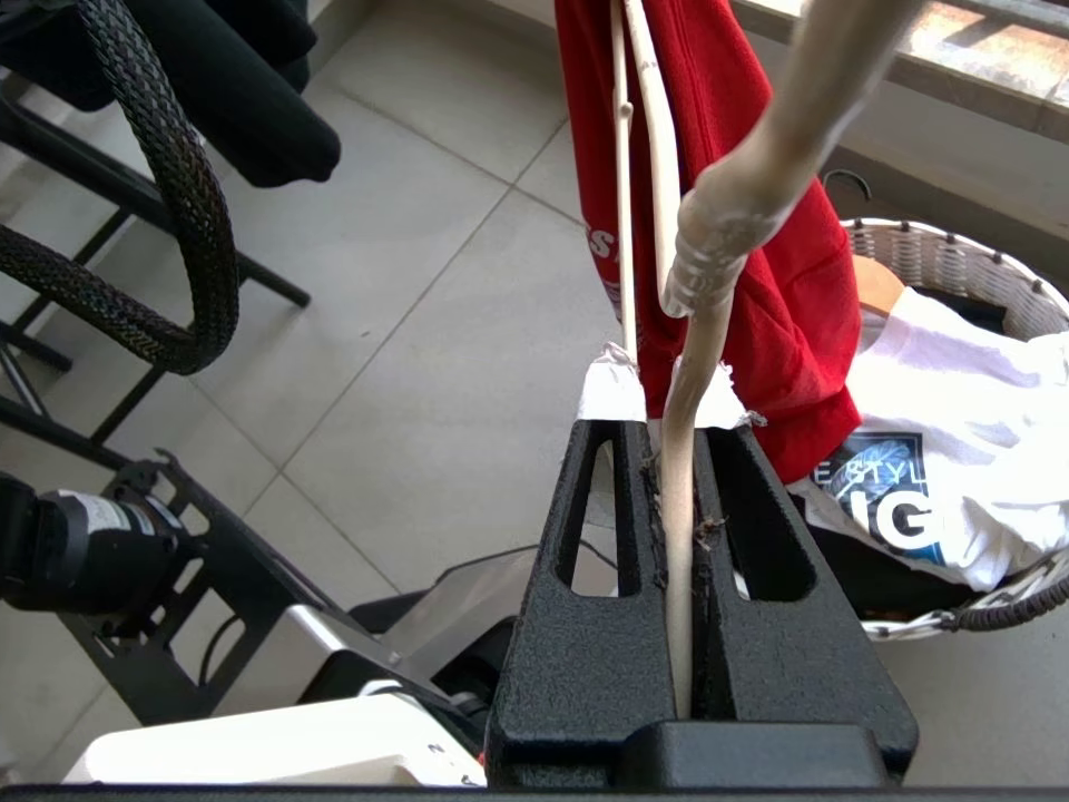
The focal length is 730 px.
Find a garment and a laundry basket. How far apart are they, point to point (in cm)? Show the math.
Garment: pixel (1018, 430), depth: about 53.4 cm
Laundry basket: pixel (943, 263), depth: about 63.9 cm
Difference in the image plane: about 14.3 cm
Depth difference = 63.9 - 53.4 = 10.5 cm
Total distance = sqrt(difference in the image plane^2 + depth difference^2) = sqrt(14.3^2 + 10.5^2) = 17.7 cm
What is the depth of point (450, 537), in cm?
104.7
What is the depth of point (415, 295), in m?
1.220
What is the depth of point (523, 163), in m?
1.247
